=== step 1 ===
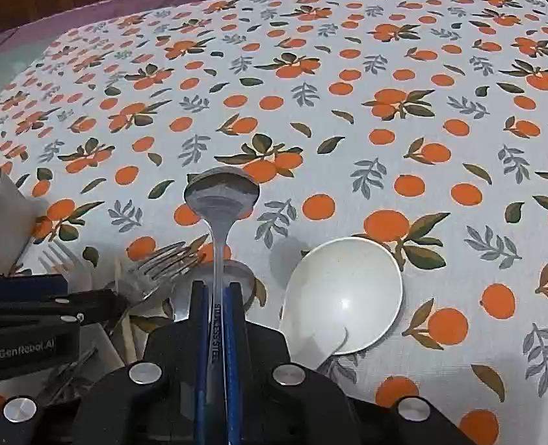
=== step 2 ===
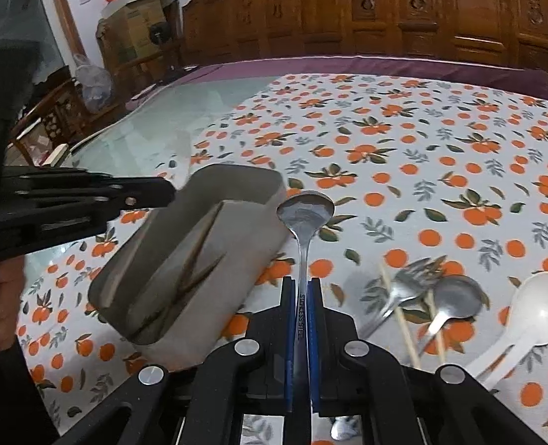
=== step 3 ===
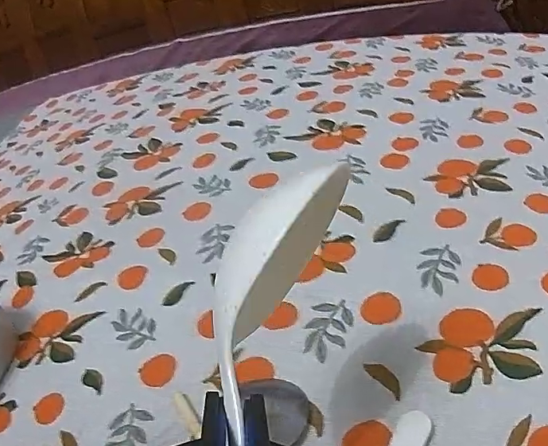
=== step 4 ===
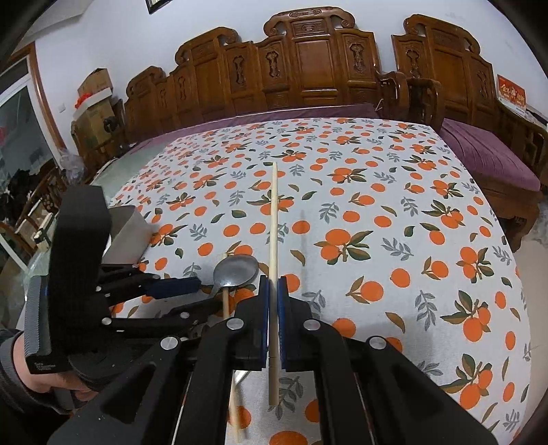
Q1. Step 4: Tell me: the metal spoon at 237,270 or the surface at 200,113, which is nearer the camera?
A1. metal spoon at 237,270

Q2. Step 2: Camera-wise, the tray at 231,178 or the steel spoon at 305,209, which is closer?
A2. steel spoon

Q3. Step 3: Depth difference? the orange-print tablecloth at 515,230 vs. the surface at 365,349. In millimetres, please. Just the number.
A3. 38

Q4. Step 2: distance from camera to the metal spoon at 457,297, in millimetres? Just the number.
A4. 200

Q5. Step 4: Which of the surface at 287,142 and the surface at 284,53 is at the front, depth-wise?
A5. surface at 287,142

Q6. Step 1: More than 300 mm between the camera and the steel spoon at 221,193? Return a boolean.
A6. False

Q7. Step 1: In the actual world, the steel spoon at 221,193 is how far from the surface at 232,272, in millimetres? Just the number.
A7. 90

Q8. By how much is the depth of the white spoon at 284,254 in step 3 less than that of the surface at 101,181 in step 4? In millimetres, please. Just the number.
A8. 539

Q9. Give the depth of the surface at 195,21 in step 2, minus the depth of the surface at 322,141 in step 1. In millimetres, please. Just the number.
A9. 1335

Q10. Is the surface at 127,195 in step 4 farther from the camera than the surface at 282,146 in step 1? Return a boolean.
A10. True

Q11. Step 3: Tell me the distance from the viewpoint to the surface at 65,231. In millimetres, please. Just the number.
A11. 377

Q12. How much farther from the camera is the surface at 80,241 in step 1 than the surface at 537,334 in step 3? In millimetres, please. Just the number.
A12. 64

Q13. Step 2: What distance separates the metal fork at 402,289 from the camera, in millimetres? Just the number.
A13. 226

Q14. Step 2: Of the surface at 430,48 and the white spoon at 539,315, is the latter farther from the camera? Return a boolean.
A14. False

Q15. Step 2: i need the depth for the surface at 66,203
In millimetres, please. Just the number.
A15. 134

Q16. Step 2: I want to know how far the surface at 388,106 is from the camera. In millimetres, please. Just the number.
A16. 469

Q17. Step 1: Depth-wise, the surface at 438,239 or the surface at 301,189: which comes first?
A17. surface at 438,239

